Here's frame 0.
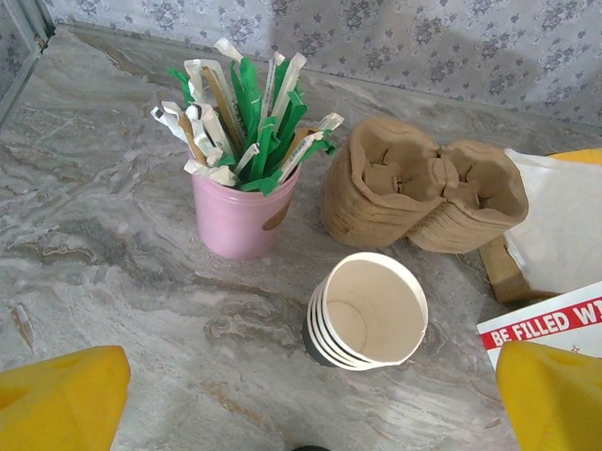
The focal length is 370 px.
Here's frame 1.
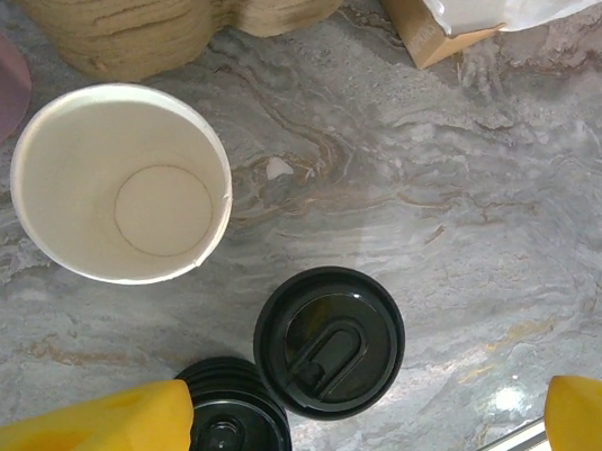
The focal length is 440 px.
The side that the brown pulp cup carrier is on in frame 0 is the right.
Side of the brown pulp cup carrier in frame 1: left.
